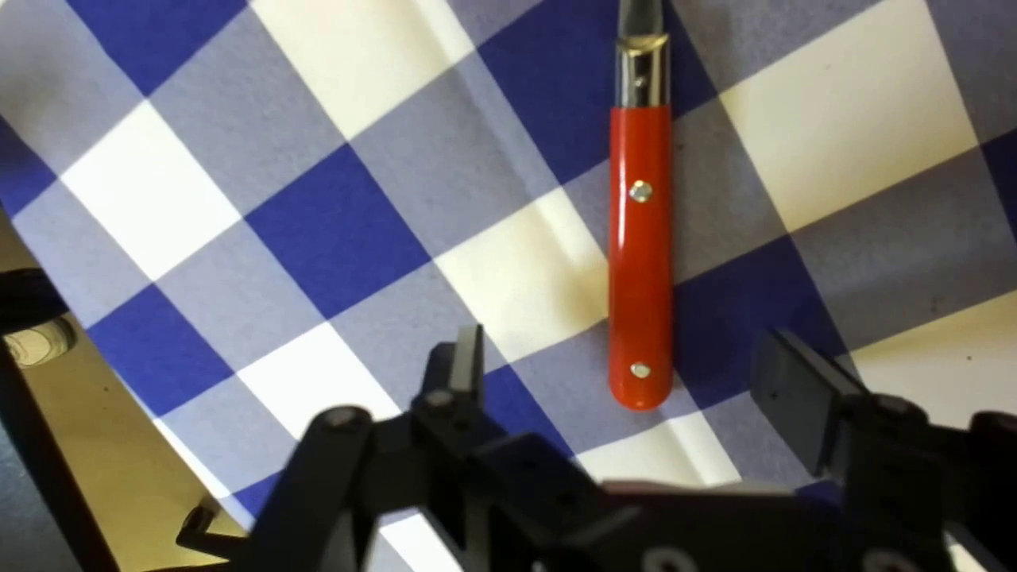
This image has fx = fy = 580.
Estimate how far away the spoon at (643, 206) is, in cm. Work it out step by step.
Actual size ≈ 1.6 cm
Edge pixels: (609, 206), (672, 206)
Apparent size = 672 − 609 = 63 px
Depth = focal length × actual size / apparent size = 580 × 1.6 / 63 = 14.7 cm
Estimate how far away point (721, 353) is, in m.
0.174
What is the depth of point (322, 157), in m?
0.166
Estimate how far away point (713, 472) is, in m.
0.193
